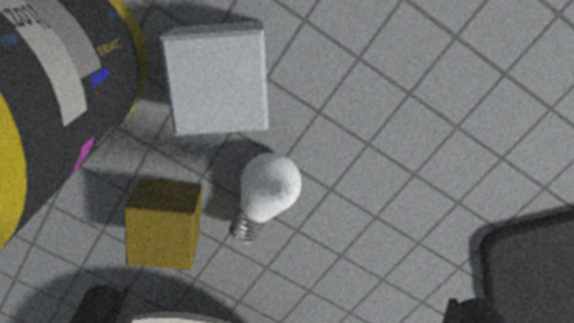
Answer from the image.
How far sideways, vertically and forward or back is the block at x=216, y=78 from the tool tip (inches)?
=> 0.9 in to the left, 2.1 in up, 1.9 in forward
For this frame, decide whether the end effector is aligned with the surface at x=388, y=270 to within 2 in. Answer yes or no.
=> No
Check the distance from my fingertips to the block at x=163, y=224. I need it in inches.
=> 2.8 in
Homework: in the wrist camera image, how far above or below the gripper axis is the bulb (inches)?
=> 0.2 in up
